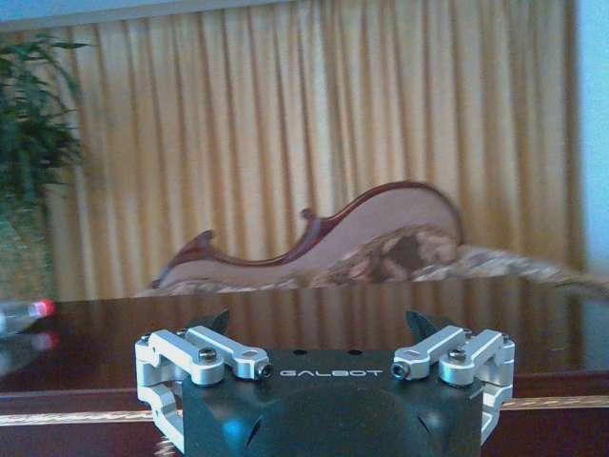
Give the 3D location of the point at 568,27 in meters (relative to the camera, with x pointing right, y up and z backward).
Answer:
(1.698, 1.295, -2.343)

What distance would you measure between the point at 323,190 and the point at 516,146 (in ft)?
4.208

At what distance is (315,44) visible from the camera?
2.418 metres

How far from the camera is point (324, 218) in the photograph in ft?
6.656

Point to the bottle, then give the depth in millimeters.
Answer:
(24, 310), 682 millimeters

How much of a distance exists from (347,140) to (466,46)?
98.0 centimetres

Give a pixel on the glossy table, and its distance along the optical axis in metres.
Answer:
(333,315), 0.640 metres

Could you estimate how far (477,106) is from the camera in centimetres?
242.9

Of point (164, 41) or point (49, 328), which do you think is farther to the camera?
point (164, 41)

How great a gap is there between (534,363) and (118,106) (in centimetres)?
283.2

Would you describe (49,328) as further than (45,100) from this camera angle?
No

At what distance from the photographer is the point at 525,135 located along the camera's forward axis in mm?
2439

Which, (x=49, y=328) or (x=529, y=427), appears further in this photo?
(x=49, y=328)

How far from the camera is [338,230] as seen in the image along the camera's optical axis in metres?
1.991

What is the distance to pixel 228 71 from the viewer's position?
250.8 centimetres

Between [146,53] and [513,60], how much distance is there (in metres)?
2.444

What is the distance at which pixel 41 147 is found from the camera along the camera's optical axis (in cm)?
196.3

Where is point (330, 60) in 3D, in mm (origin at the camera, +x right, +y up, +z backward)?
(200, 1133, -2456)

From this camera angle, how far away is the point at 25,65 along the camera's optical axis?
6.605 feet
